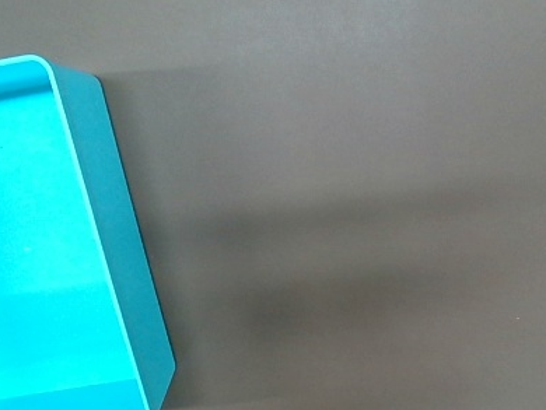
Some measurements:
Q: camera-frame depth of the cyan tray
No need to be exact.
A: 554 millimeters.
